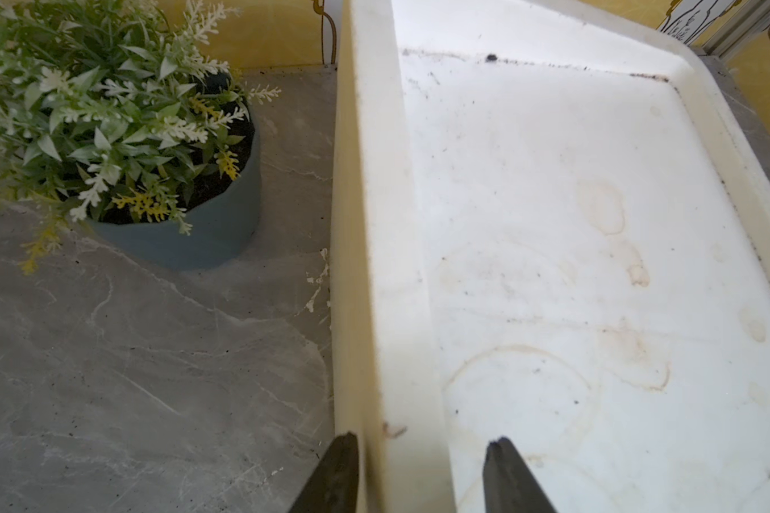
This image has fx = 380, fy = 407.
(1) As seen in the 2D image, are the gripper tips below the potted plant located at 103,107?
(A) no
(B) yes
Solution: (B) yes
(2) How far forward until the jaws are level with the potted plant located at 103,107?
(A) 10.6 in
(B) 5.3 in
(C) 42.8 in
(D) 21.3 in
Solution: (B) 5.3 in
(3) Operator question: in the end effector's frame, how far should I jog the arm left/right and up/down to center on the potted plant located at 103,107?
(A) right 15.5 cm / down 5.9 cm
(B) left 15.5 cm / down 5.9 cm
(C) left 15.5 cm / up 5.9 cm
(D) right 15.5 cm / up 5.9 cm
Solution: (C) left 15.5 cm / up 5.9 cm
